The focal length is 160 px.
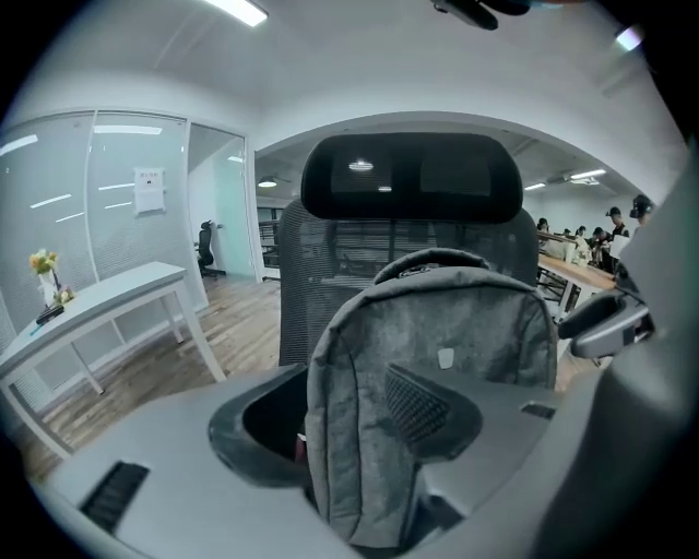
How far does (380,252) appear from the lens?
28.1cm

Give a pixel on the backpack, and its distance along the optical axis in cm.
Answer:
(437, 361), 15.5 cm

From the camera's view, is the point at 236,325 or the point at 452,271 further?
the point at 236,325

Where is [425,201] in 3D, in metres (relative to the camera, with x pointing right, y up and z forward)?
(0.127, 0.133, 0.244)

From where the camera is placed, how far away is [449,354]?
155mm

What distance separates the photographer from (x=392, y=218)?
27.6 cm

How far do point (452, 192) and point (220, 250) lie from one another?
3717mm

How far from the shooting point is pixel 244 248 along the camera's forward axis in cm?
245.2

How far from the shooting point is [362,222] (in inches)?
11.52

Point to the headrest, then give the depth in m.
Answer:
[410,176], 0.230 m

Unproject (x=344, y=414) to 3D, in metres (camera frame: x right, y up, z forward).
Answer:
(-0.005, -0.144, 0.149)

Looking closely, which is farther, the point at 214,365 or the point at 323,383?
the point at 214,365

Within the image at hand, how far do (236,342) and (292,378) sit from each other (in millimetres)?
1533

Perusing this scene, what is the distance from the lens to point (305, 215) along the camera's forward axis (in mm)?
308

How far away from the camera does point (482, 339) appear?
14.8 centimetres

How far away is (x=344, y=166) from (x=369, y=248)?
0.146 meters

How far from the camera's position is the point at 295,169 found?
4.744m

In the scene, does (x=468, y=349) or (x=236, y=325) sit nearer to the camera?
(x=468, y=349)

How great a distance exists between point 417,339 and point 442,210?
21.8 cm
